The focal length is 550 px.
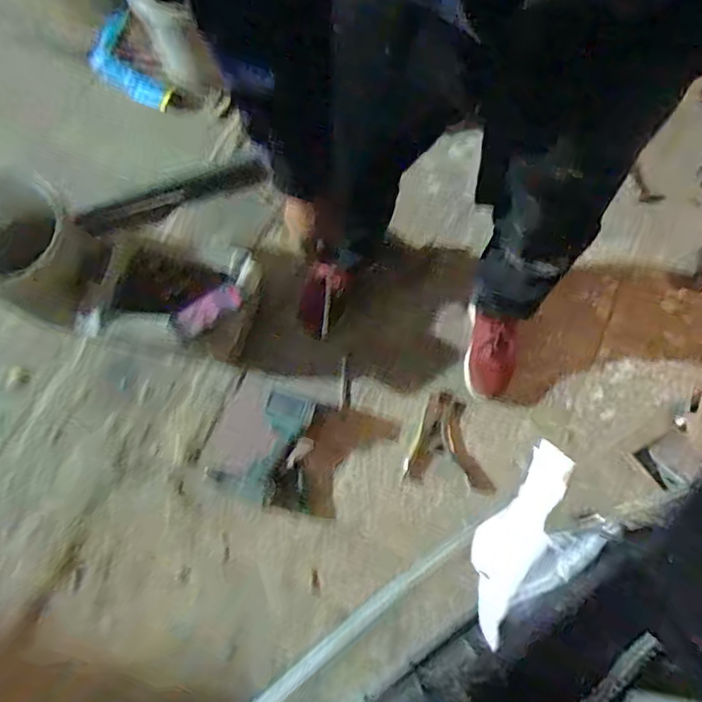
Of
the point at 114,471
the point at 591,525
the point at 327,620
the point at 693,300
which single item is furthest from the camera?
the point at 693,300

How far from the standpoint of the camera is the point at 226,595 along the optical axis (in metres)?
1.109

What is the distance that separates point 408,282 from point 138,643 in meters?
0.945

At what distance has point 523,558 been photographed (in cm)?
34.9

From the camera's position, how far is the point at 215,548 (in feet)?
3.709

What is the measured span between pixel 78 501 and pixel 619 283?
4.325 ft

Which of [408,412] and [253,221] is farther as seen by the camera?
[253,221]

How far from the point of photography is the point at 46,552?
1.159m

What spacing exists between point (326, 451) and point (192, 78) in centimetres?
107.4

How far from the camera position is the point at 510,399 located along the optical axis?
47.81 inches

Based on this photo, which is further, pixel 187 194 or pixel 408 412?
pixel 187 194

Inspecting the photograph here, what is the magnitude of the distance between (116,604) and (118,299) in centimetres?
61.2

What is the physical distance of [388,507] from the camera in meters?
1.137

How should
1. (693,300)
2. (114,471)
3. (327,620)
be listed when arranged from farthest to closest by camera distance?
(693,300) → (114,471) → (327,620)

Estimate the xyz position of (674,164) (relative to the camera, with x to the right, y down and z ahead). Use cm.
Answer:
(81.7, -47.1, 140.1)

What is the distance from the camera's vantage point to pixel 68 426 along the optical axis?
118.9 cm

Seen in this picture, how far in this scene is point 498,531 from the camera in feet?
1.273

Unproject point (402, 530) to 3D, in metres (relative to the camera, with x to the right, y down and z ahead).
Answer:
(0.105, 0.363, 1.122)

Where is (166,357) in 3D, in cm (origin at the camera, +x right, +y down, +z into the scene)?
(-40.1, 1.4, 120.7)

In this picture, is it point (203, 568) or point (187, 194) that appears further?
point (187, 194)

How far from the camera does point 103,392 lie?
120.3cm

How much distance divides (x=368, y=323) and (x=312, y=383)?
0.197 meters

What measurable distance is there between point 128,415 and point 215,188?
0.656 metres
